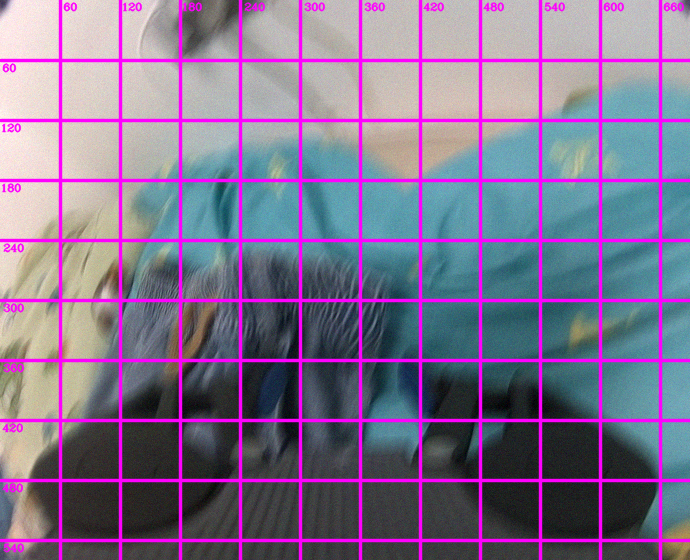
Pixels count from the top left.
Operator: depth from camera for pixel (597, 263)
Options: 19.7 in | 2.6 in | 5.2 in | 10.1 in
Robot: 5.2 in
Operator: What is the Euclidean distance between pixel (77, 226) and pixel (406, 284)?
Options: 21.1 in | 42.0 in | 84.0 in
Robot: 42.0 in
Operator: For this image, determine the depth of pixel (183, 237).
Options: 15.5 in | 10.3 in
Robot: 15.5 in
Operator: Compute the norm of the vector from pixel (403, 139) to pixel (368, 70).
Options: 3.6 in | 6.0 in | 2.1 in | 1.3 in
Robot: 3.6 in
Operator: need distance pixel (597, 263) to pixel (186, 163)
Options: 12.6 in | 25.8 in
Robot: 25.8 in
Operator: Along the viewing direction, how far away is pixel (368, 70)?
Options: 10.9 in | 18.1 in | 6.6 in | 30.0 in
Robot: 10.9 in
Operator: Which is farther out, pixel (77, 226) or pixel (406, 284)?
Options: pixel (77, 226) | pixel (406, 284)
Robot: pixel (77, 226)
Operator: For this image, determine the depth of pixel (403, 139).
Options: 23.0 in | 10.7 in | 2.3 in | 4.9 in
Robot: 10.7 in
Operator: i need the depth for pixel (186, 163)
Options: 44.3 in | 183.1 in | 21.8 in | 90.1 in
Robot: 21.8 in
